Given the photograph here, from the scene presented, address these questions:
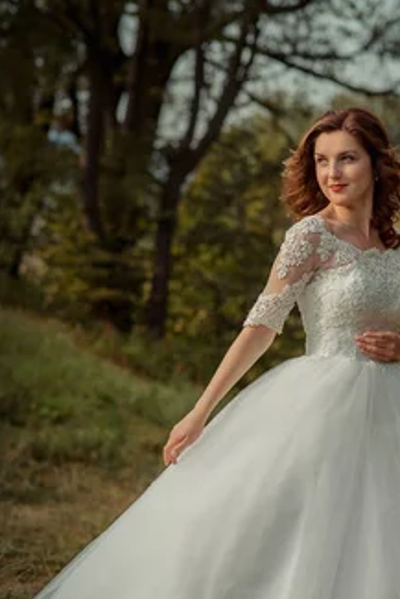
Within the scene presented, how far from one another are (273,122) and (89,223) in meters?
3.74

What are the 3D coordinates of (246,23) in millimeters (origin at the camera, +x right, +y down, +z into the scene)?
(667, -3955, 15725)

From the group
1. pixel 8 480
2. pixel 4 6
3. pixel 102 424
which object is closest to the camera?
pixel 8 480

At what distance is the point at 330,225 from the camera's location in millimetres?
3893

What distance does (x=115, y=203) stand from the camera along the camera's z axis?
53.3 feet

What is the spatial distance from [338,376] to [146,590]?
95 cm

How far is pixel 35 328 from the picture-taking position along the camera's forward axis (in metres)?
12.1

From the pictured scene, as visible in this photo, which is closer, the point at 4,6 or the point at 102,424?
the point at 102,424

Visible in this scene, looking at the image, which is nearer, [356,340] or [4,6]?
[356,340]

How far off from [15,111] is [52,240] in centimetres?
221

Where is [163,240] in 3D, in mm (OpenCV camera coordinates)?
(-540, -863, 15994)

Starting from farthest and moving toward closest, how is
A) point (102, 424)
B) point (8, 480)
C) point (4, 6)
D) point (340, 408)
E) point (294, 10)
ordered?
point (294, 10), point (4, 6), point (102, 424), point (8, 480), point (340, 408)

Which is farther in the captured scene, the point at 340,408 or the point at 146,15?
the point at 146,15

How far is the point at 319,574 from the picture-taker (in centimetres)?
319

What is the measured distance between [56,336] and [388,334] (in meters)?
8.60

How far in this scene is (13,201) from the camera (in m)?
18.9

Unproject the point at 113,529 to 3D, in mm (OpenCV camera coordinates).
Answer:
(-295, 783, 3640)

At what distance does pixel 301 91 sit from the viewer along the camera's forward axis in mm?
17824

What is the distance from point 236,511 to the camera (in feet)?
10.9

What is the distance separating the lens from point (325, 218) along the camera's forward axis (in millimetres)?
3937

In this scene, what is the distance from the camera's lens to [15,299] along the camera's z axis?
51.5ft

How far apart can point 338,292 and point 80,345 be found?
980cm

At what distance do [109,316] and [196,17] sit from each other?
14.7 ft
